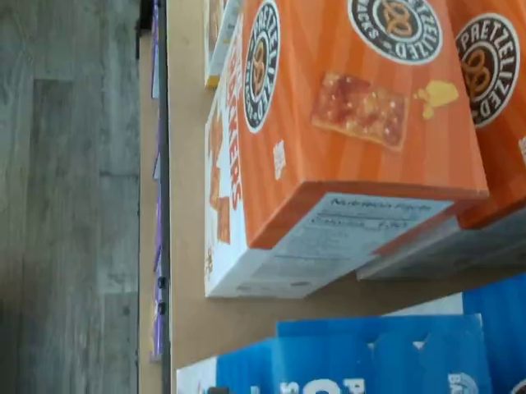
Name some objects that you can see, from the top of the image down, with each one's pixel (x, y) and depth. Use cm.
- white and yellow box: [220, 16]; 34.2 cm
- orange snack box: [490, 34]; 24.3 cm
- orange snack box: [348, 130]; 16.8 cm
- blue snack box: [446, 361]; 13.8 cm

